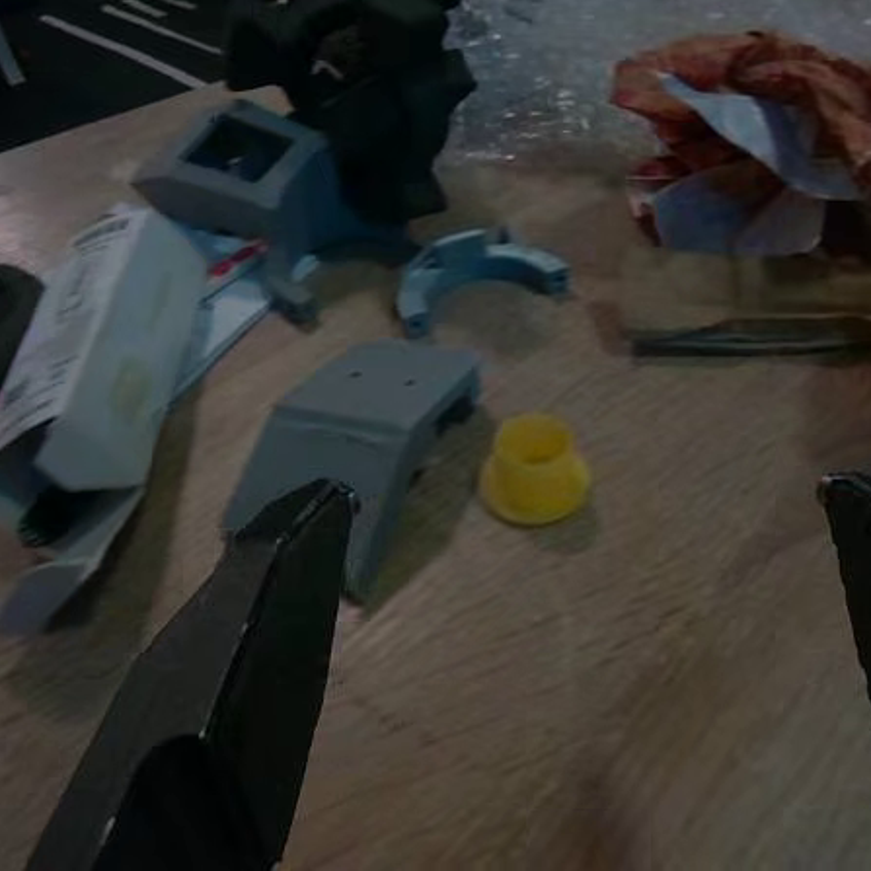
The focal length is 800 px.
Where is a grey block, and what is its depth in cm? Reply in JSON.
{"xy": [361, 423], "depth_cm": 21.4}
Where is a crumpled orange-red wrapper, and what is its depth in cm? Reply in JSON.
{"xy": [827, 137], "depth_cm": 25.8}
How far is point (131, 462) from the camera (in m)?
0.20
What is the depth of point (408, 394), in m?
0.23
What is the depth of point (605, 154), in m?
0.37
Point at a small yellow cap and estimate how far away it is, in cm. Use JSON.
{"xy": [534, 474], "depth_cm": 20.8}
